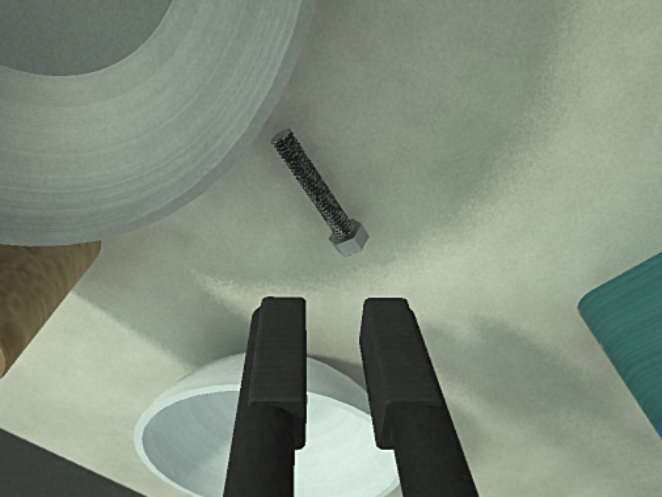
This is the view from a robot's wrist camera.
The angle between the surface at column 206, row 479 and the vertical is 23°.
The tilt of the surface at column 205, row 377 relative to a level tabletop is 66°.
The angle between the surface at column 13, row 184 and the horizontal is 53°.
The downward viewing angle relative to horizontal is 51°.
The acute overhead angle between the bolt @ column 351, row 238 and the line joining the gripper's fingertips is 57°.
